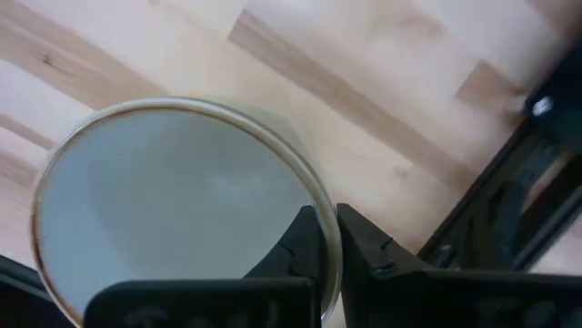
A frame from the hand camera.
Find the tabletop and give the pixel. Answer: [382, 82]
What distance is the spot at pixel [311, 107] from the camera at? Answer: It's roughly 211 mm from the lens.
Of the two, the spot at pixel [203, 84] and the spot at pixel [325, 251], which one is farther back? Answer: The spot at pixel [203, 84] is the farther one.
